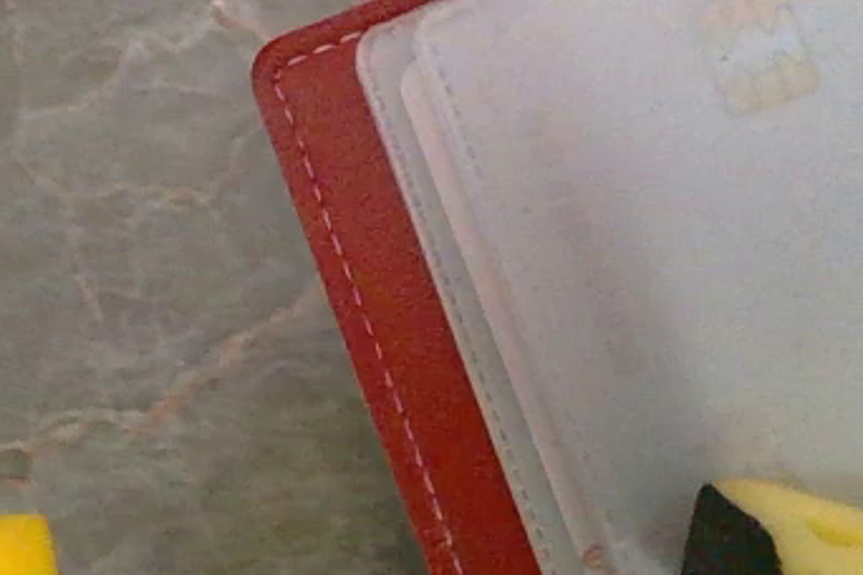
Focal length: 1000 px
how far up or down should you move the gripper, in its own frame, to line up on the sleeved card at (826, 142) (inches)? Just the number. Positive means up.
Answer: 1.4
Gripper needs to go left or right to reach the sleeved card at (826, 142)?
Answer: right
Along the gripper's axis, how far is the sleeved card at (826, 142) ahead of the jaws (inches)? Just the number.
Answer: 0.5
